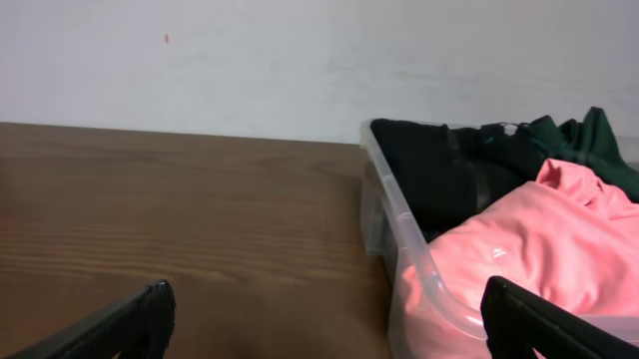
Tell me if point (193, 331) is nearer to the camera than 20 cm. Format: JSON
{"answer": false}
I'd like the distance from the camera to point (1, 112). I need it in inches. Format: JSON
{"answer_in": 22.0}
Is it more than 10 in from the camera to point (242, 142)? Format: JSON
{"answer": true}
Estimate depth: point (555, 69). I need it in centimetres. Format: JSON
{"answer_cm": 58.7}
